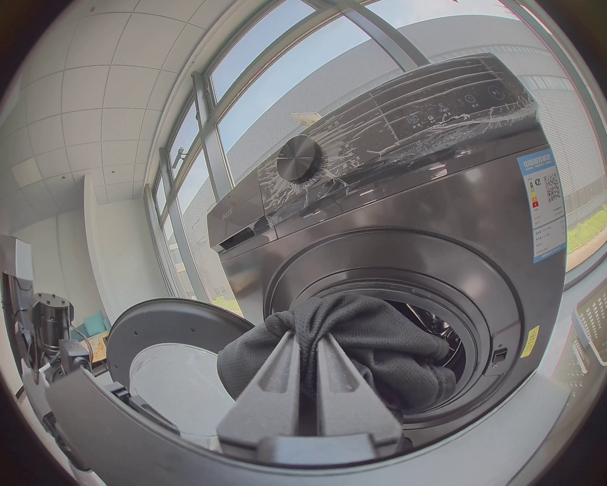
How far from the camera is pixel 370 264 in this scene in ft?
0.612

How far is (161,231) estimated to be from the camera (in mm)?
2671

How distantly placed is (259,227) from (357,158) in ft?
0.562

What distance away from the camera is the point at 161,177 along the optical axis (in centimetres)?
228.1

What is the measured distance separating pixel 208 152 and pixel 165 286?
9.273 ft

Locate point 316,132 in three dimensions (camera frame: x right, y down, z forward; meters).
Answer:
(0.016, -0.134, 0.176)

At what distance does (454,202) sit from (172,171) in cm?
302.7

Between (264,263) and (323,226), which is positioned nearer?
(323,226)

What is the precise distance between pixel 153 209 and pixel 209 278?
235.3cm

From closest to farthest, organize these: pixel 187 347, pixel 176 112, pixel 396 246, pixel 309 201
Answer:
pixel 396 246 → pixel 309 201 → pixel 187 347 → pixel 176 112

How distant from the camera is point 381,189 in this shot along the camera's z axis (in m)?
0.152

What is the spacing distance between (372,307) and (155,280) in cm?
376.9

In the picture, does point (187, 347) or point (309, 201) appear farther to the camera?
point (187, 347)

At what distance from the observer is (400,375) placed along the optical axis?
6.3 cm

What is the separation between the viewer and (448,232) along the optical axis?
12.9 centimetres

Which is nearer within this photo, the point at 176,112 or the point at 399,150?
the point at 399,150

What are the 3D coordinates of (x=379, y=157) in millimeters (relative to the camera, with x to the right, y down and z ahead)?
(73, -82, 139)

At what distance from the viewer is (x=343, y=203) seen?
0.177m

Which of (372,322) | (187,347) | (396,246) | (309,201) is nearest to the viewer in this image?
(372,322)

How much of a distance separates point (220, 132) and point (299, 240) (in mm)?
1686

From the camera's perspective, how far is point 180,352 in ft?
0.738

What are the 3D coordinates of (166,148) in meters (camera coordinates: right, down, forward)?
(-2.281, -1.563, 1.982)

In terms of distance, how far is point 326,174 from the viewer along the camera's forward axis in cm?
17.3
